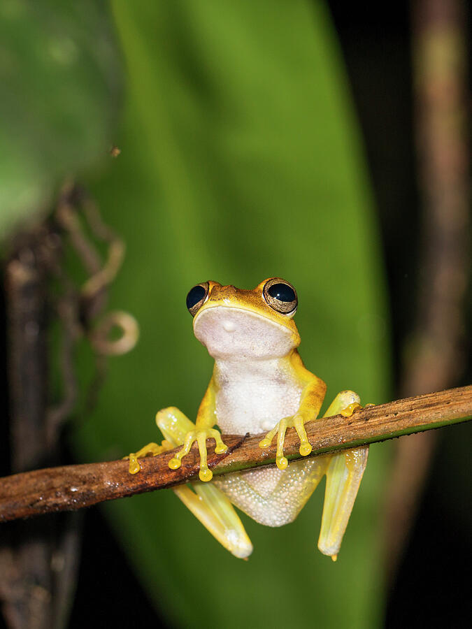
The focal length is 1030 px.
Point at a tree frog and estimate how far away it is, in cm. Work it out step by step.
Location: (259, 407)
Edges: (232, 286), (278, 525)
Apparent span = sqrt((278 - 232)**2 + (525 - 286)**2) = 243 px
Real span ~ 3.1 cm
Depth = focal length * real span / apparent span = 1030 * 3.1 / 243 = 13.1 cm
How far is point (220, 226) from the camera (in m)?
0.168
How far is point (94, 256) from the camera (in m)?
0.173
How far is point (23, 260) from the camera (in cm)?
16.5
